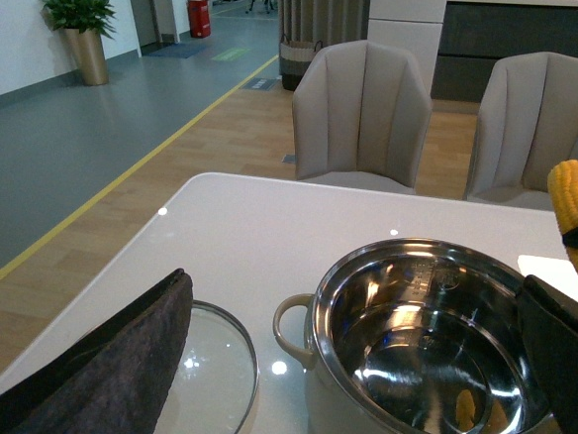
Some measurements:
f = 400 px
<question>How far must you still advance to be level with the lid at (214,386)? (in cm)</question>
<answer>20.6 centimetres</answer>
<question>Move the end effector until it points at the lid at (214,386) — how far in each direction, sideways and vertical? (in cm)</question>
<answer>left: 12.4 centimetres, down: 33.8 centimetres</answer>
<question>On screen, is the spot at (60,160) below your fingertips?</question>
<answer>no</answer>
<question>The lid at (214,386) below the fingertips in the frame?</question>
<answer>yes</answer>
